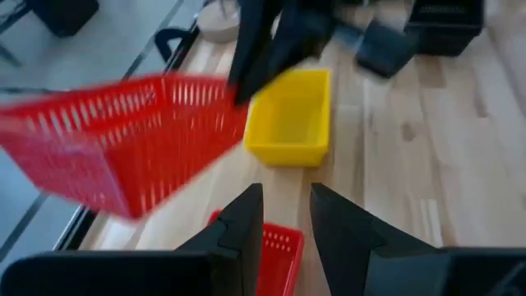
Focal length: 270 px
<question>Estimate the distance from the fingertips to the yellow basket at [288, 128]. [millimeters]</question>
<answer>352 mm</answer>
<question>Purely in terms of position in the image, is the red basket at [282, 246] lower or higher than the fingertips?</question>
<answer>lower</answer>
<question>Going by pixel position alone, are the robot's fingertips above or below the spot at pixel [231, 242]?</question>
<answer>above</answer>
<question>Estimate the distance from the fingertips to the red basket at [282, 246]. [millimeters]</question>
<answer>234 mm</answer>
